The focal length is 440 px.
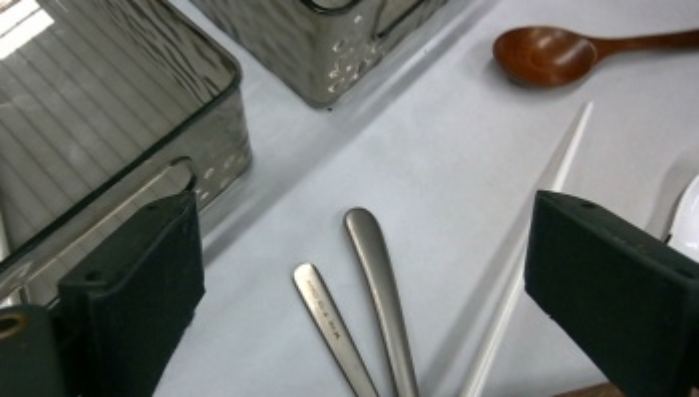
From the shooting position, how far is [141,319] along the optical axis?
0.070 meters

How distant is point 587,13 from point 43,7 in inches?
13.14

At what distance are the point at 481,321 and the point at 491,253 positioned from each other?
3.4 centimetres

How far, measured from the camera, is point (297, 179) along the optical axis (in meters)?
0.225

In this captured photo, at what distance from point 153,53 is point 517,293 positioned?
0.224 metres

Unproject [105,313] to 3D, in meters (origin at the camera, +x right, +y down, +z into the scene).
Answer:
(-0.035, 0.017, 0.061)

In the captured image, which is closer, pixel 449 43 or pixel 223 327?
pixel 223 327

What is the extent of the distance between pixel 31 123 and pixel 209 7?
0.112m

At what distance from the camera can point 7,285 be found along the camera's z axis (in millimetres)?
130

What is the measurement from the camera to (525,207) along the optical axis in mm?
234

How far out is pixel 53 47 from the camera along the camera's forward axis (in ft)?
0.759

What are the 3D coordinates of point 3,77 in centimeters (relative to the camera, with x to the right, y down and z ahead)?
(-18.7, -6.5, 22.3)

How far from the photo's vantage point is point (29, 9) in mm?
237

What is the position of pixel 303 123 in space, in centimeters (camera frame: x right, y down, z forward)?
(-2.5, -4.1, 23.6)

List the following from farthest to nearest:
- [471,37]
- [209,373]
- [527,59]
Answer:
[471,37] → [527,59] → [209,373]

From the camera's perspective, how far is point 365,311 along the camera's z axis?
0.208 m

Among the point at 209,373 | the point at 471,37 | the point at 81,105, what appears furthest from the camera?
the point at 471,37

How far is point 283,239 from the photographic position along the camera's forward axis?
21.5 cm

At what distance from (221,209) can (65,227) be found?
3.43 inches

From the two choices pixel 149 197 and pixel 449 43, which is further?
pixel 449 43

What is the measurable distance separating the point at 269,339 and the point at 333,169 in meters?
0.090

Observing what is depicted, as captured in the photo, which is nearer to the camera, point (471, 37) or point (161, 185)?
point (161, 185)

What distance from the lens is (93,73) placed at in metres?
0.229
